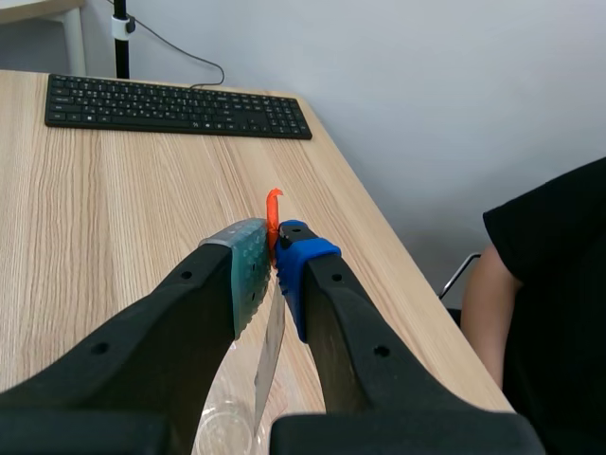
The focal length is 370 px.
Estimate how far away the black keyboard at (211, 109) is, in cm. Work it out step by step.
True span ≈ 40.7 cm
Edge pixels: (47, 100), (302, 114)
Apparent span = √((302 - 47)² + (114 - 100)²) = 255 px
Depth = focal length · true span / apparent span = 370 · 40.7 / 255 = 59.1 cm
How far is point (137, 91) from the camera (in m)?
0.593
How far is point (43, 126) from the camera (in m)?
0.506
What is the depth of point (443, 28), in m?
0.630
